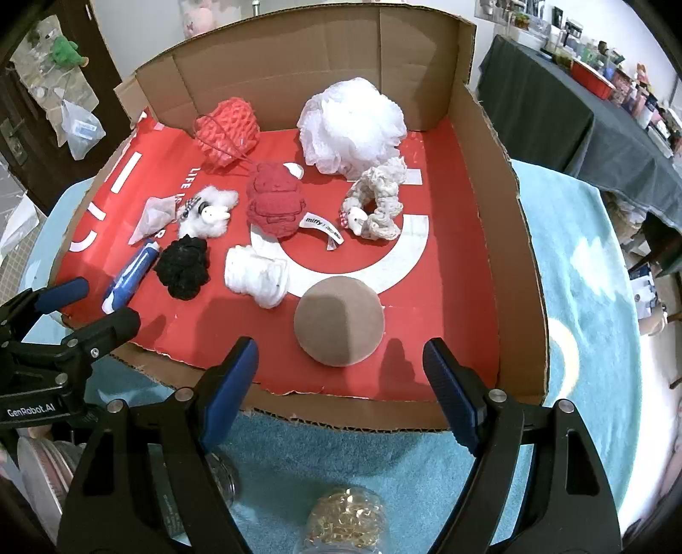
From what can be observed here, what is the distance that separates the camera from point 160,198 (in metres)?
0.23

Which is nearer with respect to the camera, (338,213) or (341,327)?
(341,327)

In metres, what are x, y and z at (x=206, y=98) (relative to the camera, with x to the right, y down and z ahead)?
(-0.148, -0.193, 0.219)

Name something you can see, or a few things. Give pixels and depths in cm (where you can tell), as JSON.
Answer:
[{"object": "dark cluttered table", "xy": [567, 107]}, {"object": "brown round puff", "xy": [339, 320], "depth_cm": 14.8}, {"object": "box", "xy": [512, 239], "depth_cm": 10.9}, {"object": "cream scrunchie", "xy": [380, 205], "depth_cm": 16.0}, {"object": "light blue cloth", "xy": [588, 273]}]

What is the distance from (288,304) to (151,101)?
12.09 inches

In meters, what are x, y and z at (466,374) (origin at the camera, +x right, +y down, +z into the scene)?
(0.044, 0.036, 0.079)

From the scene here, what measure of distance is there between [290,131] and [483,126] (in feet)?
0.66

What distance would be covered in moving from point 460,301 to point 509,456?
11.5 cm

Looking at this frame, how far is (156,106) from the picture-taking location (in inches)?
8.55

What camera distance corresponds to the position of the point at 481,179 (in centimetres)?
14.8

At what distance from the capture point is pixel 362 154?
181 millimetres

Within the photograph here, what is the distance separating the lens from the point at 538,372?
0.07m

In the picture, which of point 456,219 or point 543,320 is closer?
point 543,320

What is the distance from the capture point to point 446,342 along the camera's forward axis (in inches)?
5.69

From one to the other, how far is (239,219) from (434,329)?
169mm

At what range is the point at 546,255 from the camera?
17.0 cm

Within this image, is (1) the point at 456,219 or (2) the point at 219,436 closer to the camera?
(2) the point at 219,436

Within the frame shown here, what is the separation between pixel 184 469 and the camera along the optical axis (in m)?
0.04
